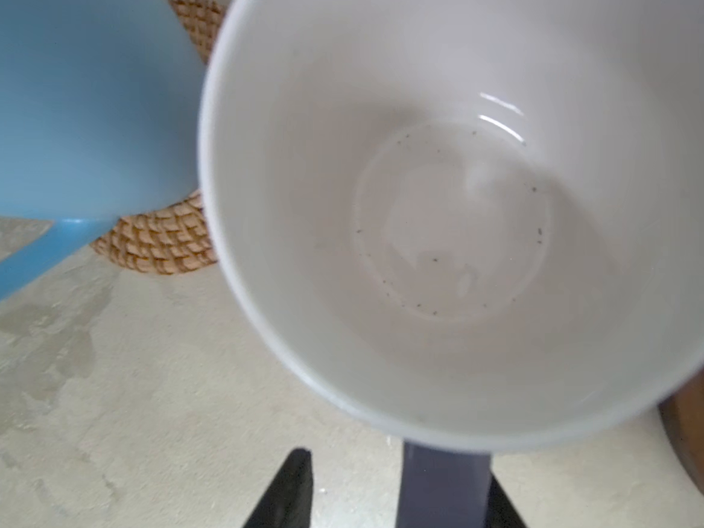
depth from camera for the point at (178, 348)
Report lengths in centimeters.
It's about 16.9 centimeters away.
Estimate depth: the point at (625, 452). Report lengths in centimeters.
It's roughly 13.6 centimeters from the lens.
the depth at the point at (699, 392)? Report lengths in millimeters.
Maybe 123 millimeters.
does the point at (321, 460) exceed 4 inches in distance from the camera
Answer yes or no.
yes
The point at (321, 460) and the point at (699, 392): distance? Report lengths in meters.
Roughly 0.129 meters.
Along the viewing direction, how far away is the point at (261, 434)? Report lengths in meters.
Looks like 0.160 meters.
